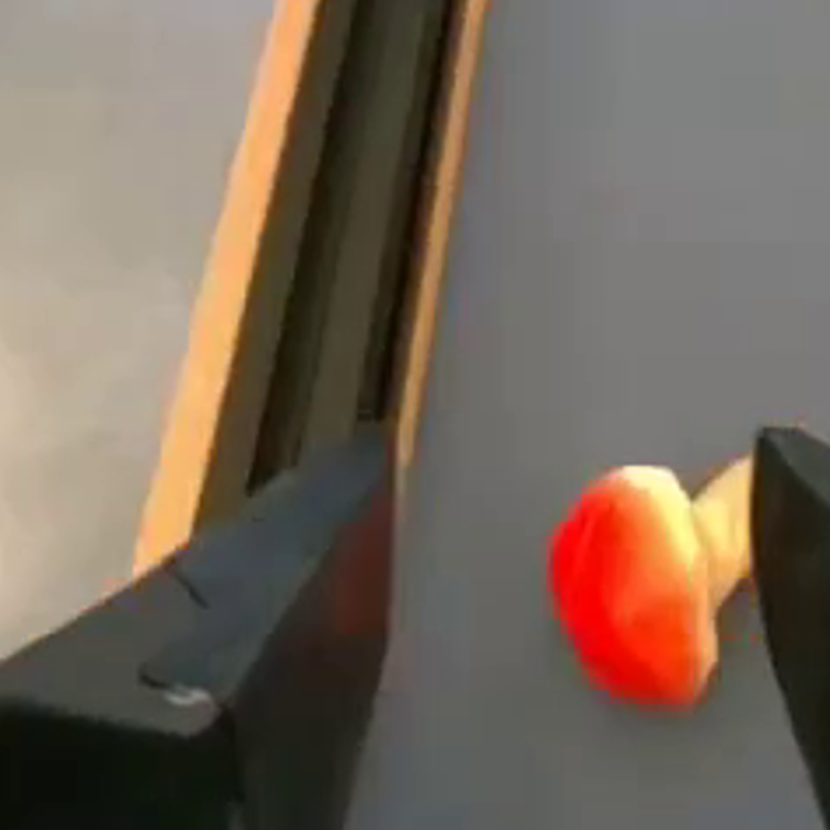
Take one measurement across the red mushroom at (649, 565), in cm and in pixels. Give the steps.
True size ≈ 2.7 cm
Edges: (644, 697), (653, 466)
Size in the image = √((653 - 644)² + (697 - 466)²) = 231 px
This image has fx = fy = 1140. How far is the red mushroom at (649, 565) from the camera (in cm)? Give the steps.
Depth = focal length · true size / size in the image = 1140 · 2.7 / 231 = 13.3 cm
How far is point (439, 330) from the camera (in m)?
0.173
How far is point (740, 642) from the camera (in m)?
0.144
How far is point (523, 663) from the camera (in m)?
0.148
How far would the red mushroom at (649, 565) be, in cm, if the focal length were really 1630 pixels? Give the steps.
Depth = focal length · true size / size in the image = 1630 · 2.7 / 231 = 19.1 cm
